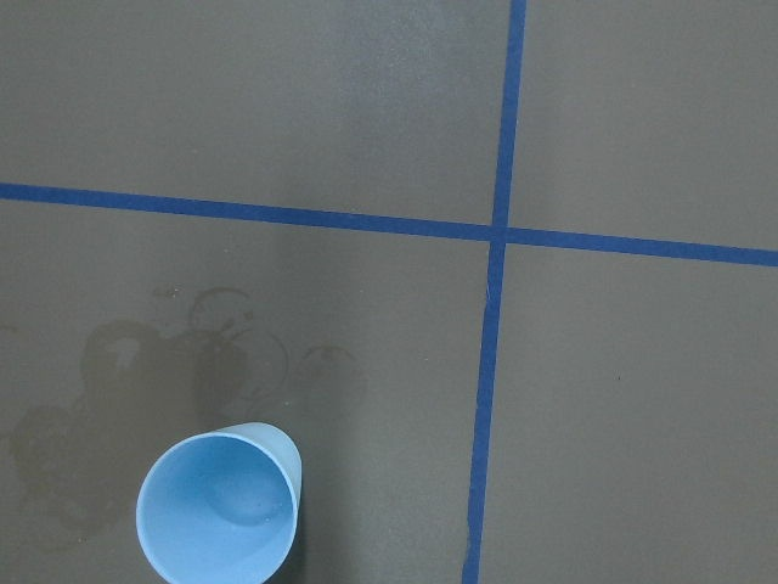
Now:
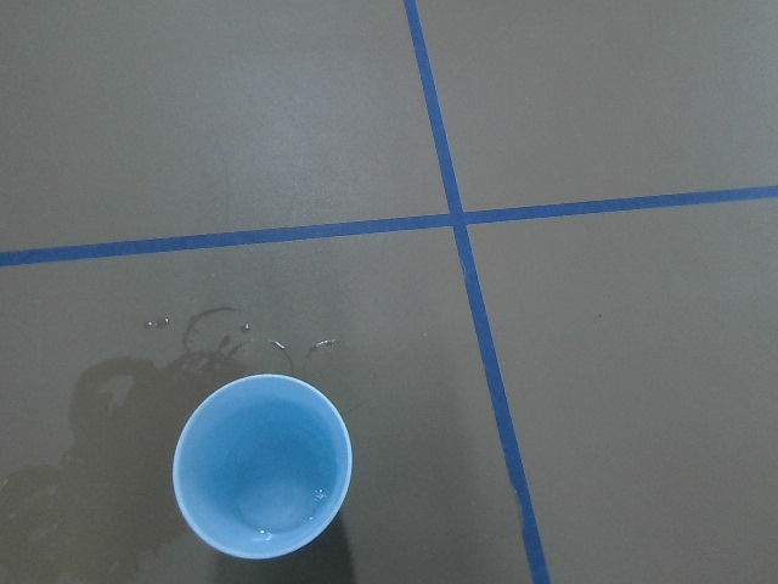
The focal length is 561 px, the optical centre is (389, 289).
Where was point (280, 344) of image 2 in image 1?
[280, 340]
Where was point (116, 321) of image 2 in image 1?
[128, 282]
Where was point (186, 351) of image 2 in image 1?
[191, 326]
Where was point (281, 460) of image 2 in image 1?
[260, 453]
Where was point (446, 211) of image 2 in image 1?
[489, 222]
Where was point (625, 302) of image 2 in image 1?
[653, 368]
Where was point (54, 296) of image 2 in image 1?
[73, 243]
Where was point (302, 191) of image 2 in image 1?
[334, 169]
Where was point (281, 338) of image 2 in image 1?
[282, 333]
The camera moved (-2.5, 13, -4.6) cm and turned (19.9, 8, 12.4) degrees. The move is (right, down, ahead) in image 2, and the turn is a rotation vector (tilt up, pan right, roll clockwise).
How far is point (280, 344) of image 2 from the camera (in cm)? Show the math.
In image 1: (280, 340)
Lens distortion: small
Corrected for the turn = (280, 340) rotated by (-19.9, -8, -12.4) degrees = (218, 593)
Shift in y = 593 - 344 = 249 px
Pixels from centre = 593 - 289 = 304 px
Depth = (focal length * move down - pixels from centre * move ahead) / shift = (561 * 13 - 304 * (-4.6)) / 249 = (7293 - (-1398.4)) / 249 = 8691.4 / 249 = 34.9 cm
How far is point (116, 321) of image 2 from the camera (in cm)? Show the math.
In image 1: (128, 282)
Lens distortion: small
Corrected for the turn = (128, 282) rotated by (-19.9, -8, -12.4) degrees = (27, 569)
Shift in y = 569 - 321 = 248 px
Pixels from centre = 569 - 289 = 280 px
Depth = (focal length * move down - pixels from centre * move ahead) / shift = (561 * 13 - 280 * (-4.6)) / 248 = (7293 - (-1288)) / 248 = 8581 / 248 = 34.6 cm
